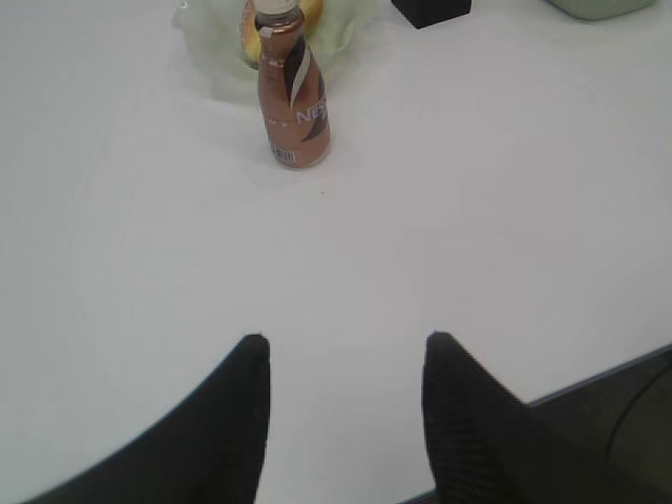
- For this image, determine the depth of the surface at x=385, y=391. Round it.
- The depth is 36cm.
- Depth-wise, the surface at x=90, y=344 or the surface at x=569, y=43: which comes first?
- It looks like the surface at x=90, y=344 is nearer.
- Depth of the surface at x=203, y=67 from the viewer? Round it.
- It's roughly 58cm from the lens.
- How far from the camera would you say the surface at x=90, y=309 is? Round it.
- I'd estimate 41cm.
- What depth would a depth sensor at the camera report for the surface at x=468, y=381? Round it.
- 9cm, roughly.
